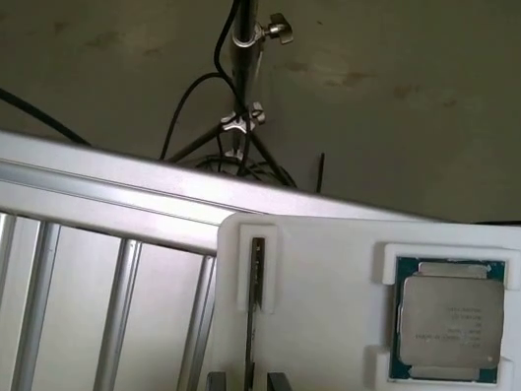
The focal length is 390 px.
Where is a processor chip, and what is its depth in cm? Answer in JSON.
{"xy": [449, 300], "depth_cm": 15.9}
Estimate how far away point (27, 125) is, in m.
1.035
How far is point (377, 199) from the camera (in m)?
1.018
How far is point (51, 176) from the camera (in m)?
0.183
